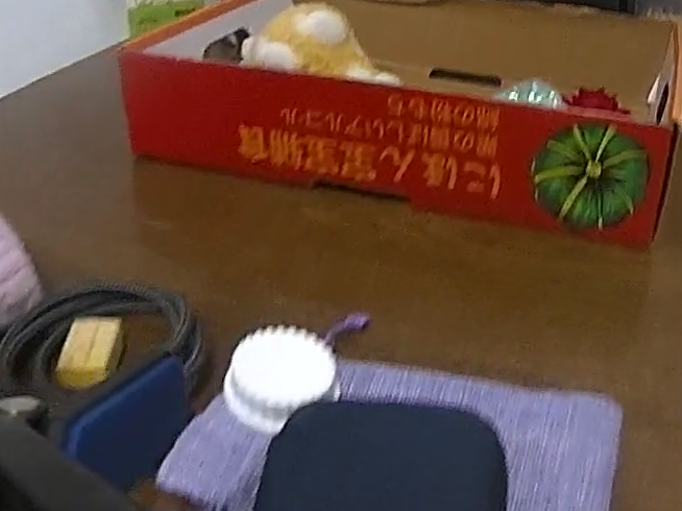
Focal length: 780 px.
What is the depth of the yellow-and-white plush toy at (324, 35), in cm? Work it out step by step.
True span ≈ 3.8 cm
Endpoints: (319, 74), (328, 7)
Apparent span = √((328 − 319)² + (74 − 7)²) = 68 px
Depth = focal length × true span / apparent span = 780 × 3.8 / 68 = 43.6 cm
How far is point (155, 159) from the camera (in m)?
0.460
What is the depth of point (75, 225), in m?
0.383
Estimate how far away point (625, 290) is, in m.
0.354
